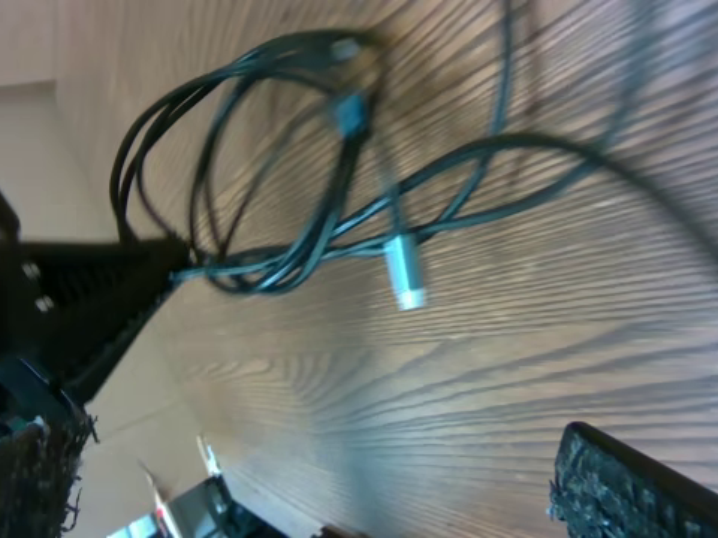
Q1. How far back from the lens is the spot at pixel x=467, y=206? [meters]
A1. Approximately 0.228 m

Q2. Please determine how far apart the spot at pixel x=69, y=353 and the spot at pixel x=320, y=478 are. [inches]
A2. Approximately 15.2 in

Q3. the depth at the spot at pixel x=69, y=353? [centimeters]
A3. Approximately 17.2 cm

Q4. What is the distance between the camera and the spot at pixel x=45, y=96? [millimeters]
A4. Approximately 826 mm

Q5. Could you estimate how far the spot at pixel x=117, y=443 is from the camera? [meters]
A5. Approximately 0.798 m

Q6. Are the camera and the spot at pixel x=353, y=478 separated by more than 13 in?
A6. Yes

